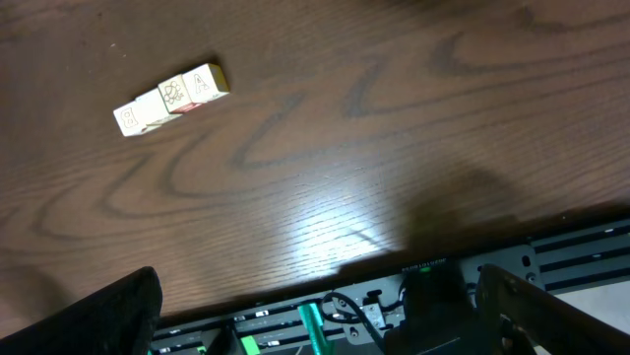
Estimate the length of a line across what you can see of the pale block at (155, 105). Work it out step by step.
True size ≈ 3.4 cm
Opposite edges: (148, 91), (164, 122)
Apparent size = sqrt((164 - 148)^2 + (122 - 91)^2) = 35 px
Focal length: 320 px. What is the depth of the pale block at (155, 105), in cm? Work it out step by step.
Depth = focal length * true size / apparent size = 320 * 3.4 / 35 = 31.1 cm
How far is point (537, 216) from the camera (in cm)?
31.1
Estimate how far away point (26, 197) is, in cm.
42.0
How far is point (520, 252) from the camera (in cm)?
29.3
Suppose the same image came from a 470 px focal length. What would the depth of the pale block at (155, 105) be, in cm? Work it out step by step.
Depth = focal length * true size / apparent size = 470 * 3.4 / 35 = 45.7 cm
